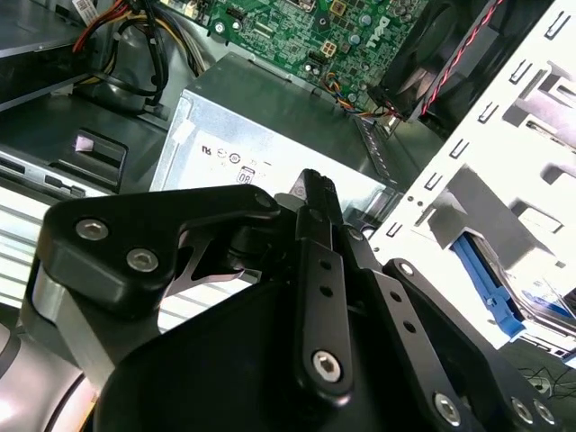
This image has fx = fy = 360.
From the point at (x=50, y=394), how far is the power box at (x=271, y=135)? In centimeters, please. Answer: 38.1 centimeters
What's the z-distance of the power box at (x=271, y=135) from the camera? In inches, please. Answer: 8.0 inches
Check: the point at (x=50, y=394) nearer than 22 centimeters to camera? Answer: no
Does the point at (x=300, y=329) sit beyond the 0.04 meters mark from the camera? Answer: yes
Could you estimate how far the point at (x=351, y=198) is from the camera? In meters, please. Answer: 0.224 meters
